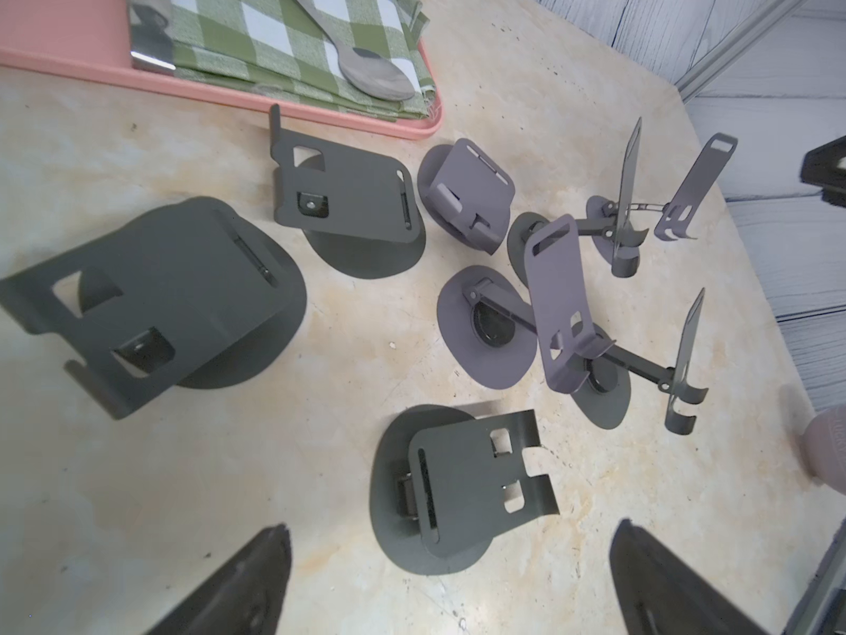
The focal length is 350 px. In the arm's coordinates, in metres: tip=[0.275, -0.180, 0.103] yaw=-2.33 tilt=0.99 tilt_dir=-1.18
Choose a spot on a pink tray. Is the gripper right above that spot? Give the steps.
Pink tray: at (69, 38)
Spot straight below the gripper: (342, 520)
Error right in the image ≈ -0.148 m
Error up in the image ≈ 0.191 m
Image right, in the arm's axes = (cos(yaw), sin(yaw)) = (cos(-2.33), sin(-2.33)) = (-0.688, -0.725)
Image up, in the arm's axes = (-sin(yaw), cos(yaw)) = (0.725, -0.688)
Move = error right * image right + error up * image up = -0.148 * (-0.688, -0.725) + 0.191 * (0.725, -0.688) = (0.240, -0.024) m
New position = tip + move = (0.275, -0.180) + (0.240, -0.024) = (0.515, -0.204) m
Length of the move = sqrt(0.240^2 + (-0.024)^2) = 0.241 m
Lined up (within 0.02 m)? 0.241 >= 0.02, so no
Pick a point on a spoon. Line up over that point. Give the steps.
Spoon: at (372, 73)
Spot straight below the gripper: (342, 520)
Error right in the image ≈ -0.015 m, ignoring height (the point only appears right of the landing spot because of the viewpoint)
Error up in the image ≈ 0.249 m
Image right, in the arm's axes = (cos(yaw), sin(yaw)) = (cos(-2.33), sin(-2.33)) = (-0.688, -0.725)
Image up, in the arm's axes = (-sin(yaw), cos(yaw)) = (0.725, -0.688)
Move = error right * image right + error up * image up = -0.015 * (-0.688, -0.725) + 0.249 * (0.725, -0.688) = (0.191, -0.160) m
New position = tip + move = (0.275, -0.180) + (0.191, -0.160) = (0.466, -0.340) m
Length of the move = sqrt(0.191^2 + (-0.160)^2) = 0.249 m
Lined up before moving (within 0.02 m)? 0.249 >= 0.02, so no
